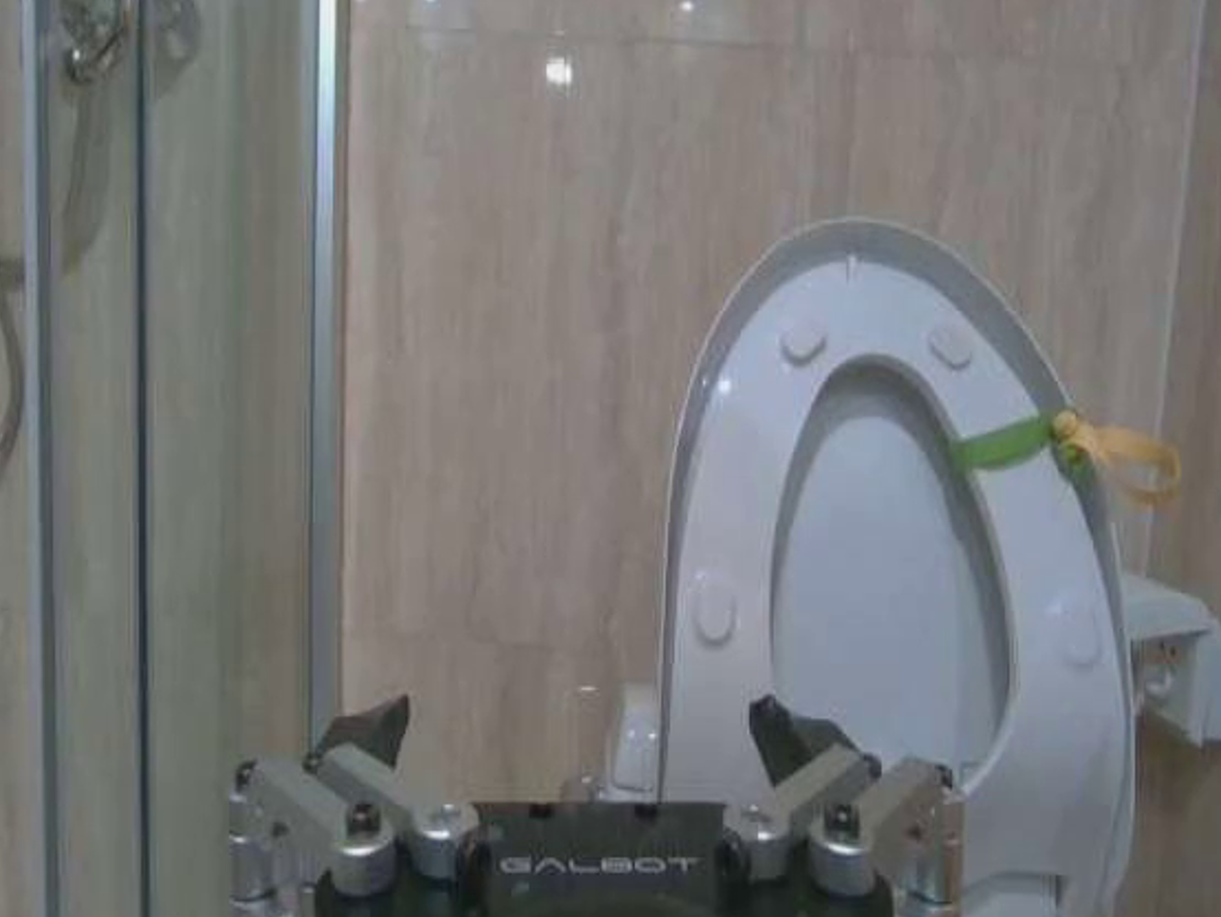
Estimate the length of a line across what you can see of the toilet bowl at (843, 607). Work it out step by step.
Real span ≈ 38.4 cm
Edge pixels: (666, 580), (1126, 650)
Apparent span = √((1126 - 666)² + (650 - 580)²) = 465 px
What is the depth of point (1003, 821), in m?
0.601
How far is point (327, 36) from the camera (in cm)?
93.5
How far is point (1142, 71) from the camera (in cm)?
92.3
